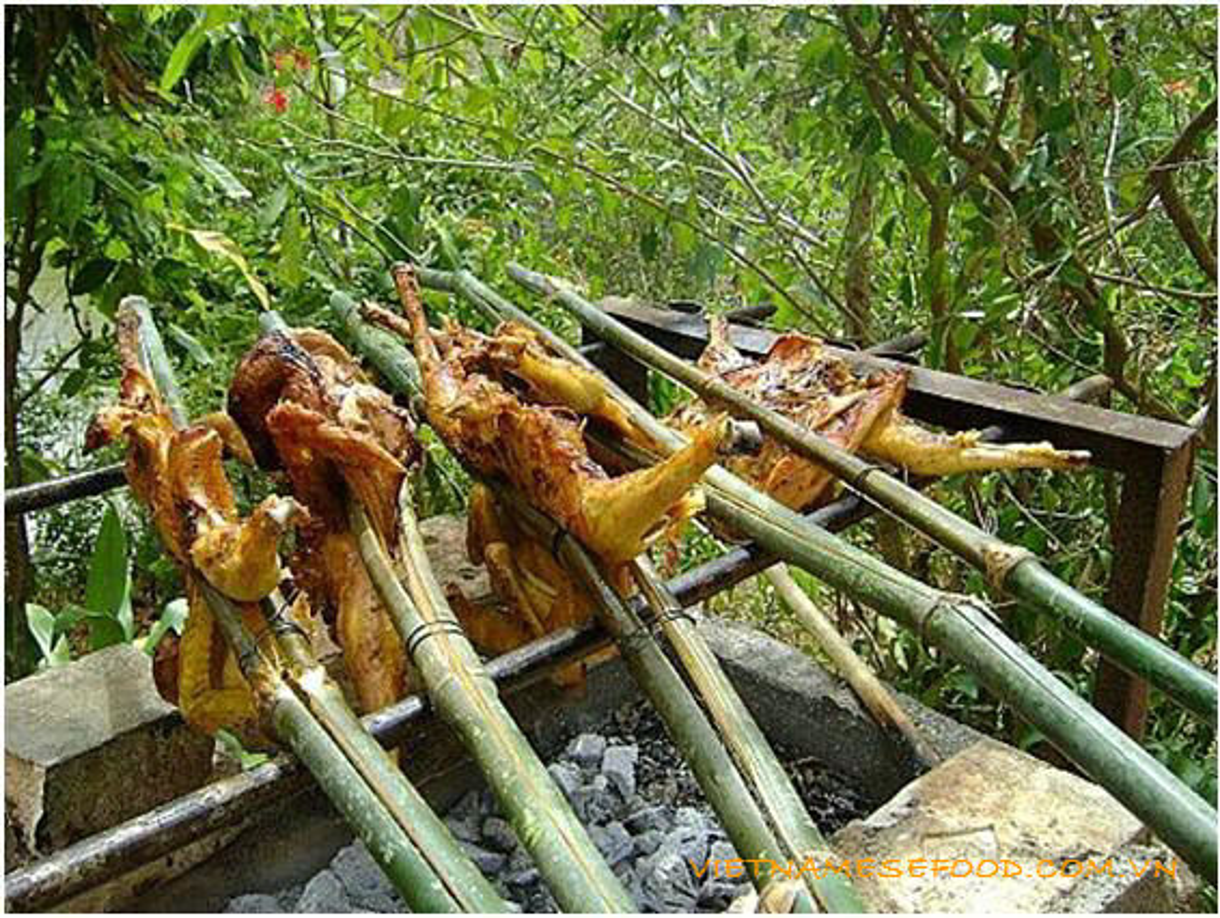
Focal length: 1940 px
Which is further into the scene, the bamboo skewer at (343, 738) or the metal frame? metal frame
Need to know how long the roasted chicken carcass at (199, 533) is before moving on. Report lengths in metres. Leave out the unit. 0.41
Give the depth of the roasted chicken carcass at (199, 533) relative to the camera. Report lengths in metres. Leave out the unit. 1.74
